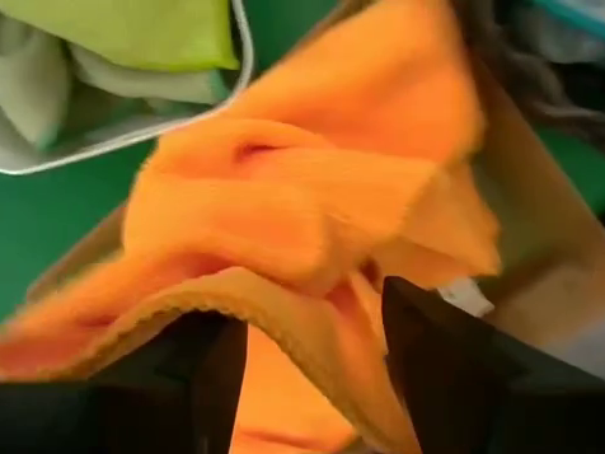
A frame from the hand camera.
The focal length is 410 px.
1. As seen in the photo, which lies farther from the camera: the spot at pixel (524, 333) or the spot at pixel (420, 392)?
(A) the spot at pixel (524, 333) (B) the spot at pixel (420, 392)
(A)
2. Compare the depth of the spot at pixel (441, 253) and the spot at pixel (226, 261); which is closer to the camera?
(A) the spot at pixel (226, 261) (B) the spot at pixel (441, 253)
(A)
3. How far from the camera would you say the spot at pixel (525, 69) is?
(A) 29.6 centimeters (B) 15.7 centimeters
(B)
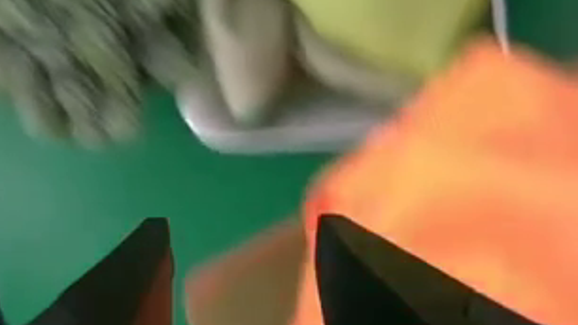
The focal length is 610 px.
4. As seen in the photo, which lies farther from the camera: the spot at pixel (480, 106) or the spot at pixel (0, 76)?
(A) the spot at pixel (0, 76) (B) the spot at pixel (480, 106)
(A)
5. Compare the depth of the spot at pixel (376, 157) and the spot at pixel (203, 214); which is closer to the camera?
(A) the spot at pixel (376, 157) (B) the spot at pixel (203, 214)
(A)
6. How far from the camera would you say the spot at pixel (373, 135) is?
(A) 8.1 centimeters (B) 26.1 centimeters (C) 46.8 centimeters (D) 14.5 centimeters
(B)
